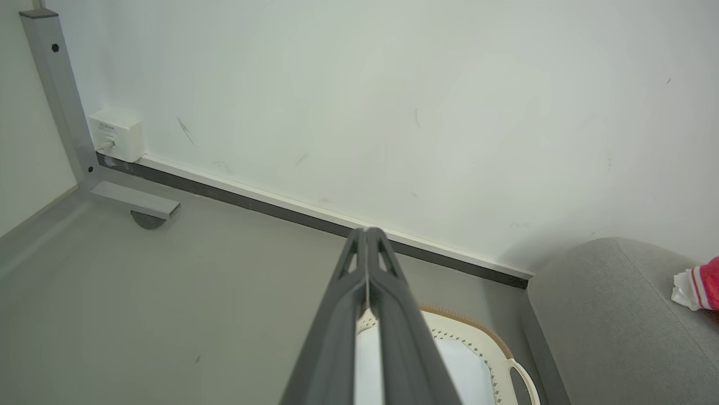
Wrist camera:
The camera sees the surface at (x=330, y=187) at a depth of 26 in.
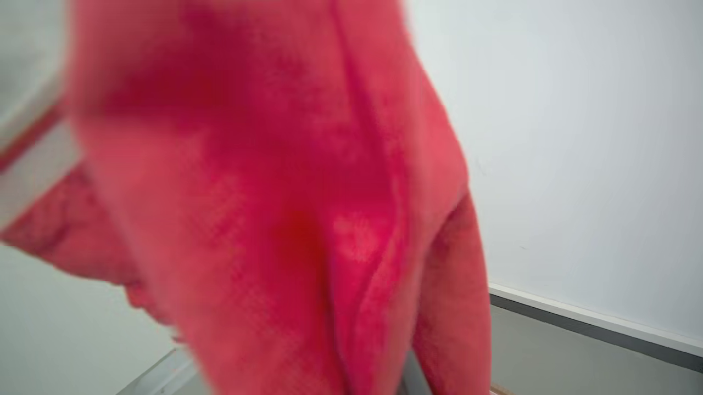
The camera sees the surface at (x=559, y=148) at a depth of 16 in.
